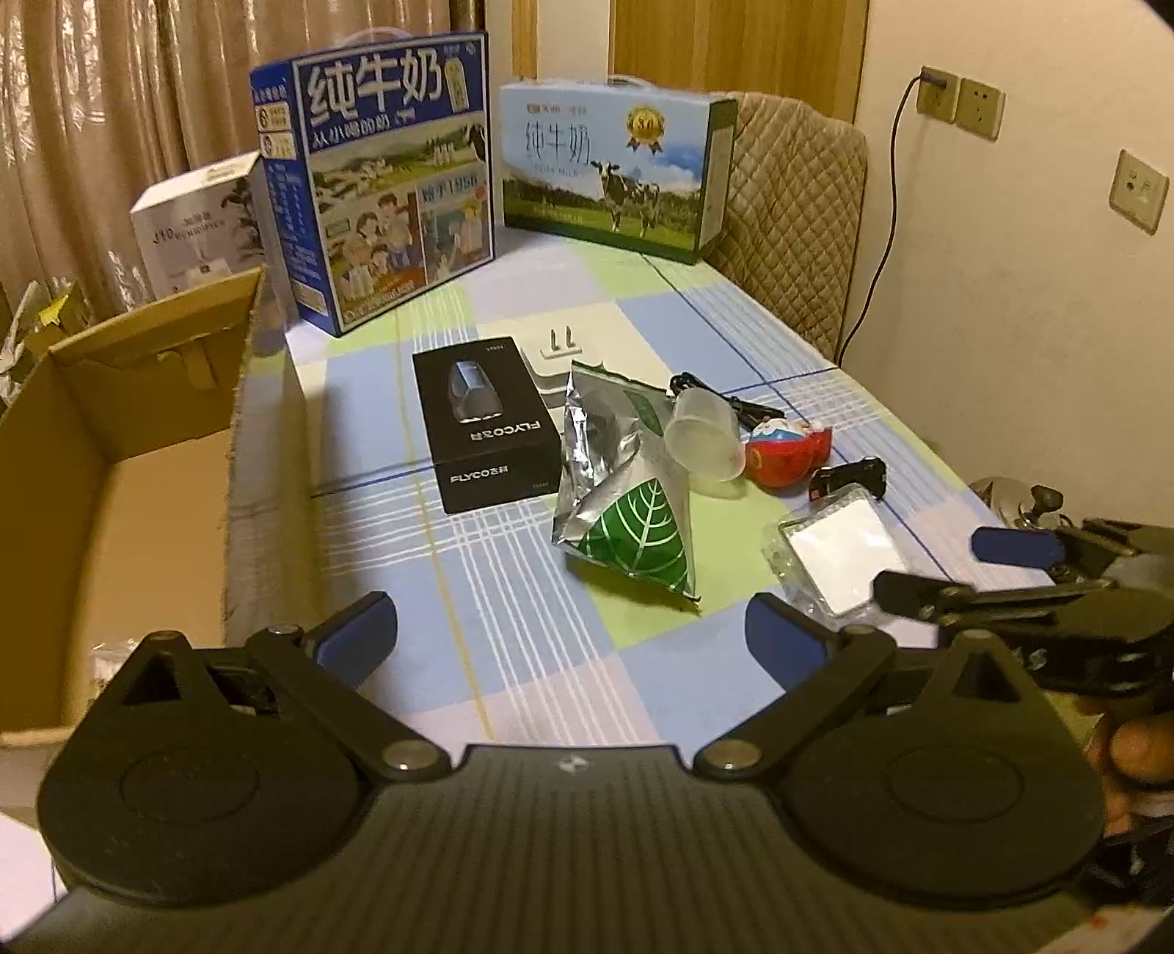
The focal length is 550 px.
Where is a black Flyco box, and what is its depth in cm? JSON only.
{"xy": [481, 430], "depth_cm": 33.1}
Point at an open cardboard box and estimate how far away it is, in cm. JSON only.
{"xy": [111, 470], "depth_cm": 34.4}
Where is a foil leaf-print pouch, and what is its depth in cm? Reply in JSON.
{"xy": [632, 507], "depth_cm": 29.6}
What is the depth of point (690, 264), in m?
0.615
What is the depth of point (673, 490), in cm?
32.2
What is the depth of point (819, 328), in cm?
96.7
